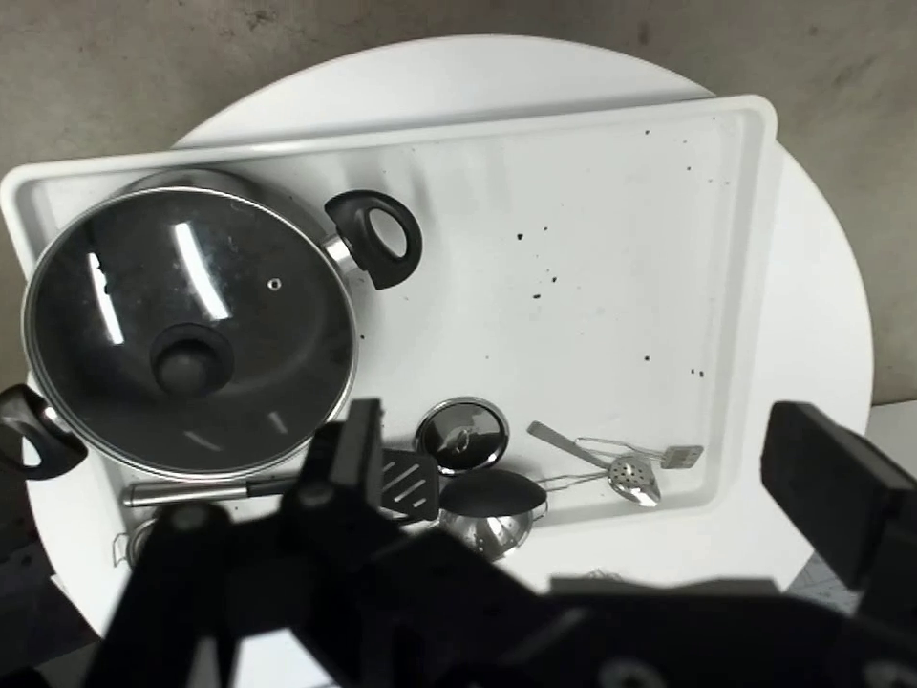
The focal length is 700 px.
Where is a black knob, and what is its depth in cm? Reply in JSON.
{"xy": [189, 366], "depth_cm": 52.8}
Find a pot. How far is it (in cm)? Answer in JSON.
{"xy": [189, 328], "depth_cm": 54.1}
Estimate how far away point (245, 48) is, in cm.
123.5
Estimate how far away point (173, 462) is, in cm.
59.3
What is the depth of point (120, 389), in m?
0.59
